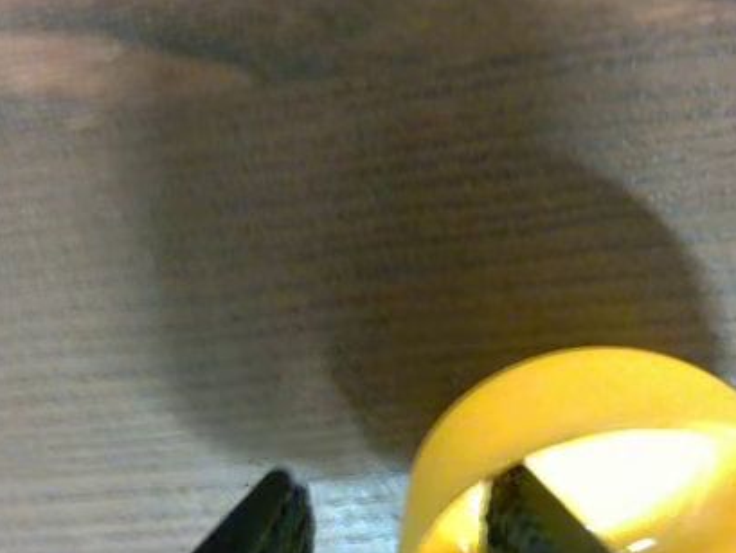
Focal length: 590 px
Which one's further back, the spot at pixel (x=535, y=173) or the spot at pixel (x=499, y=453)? I'd go with the spot at pixel (x=535, y=173).
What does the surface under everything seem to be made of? It seems to be wood, or something with a wood-grain finish.
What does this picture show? A yellow object with a rounded rim, like a bowl or cup, sits at the lower right on a dark wood-grain surface, with dark gripper tips at the bottom edge and soft shadows behind it.
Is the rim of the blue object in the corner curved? It's curved, but the object is yellow, not blue.
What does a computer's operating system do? It manages the computer's hardware and lets other programs run on it.
